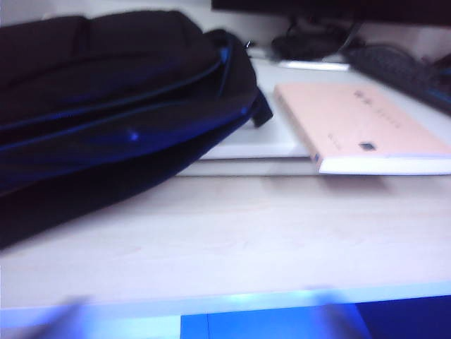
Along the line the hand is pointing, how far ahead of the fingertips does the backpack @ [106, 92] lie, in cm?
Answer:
17.5 cm
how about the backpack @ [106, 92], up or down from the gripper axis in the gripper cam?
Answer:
up
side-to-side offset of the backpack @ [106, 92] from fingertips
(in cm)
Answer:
8.6 cm to the left
